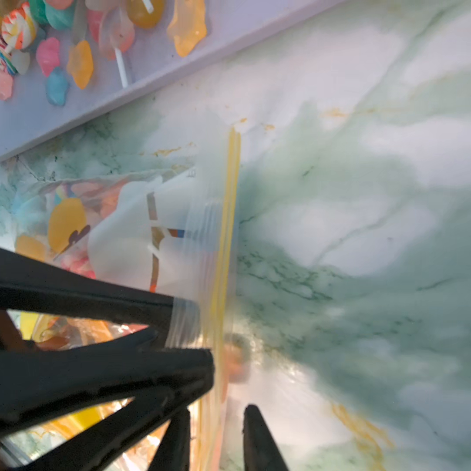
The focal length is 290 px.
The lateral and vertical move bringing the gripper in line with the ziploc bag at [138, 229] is 0.031 m left and 0.042 m up.
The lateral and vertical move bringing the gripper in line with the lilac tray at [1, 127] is 0.174 m left and 0.069 m up.
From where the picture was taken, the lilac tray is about 0.242 m away.
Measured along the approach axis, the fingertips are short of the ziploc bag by 0.052 m.
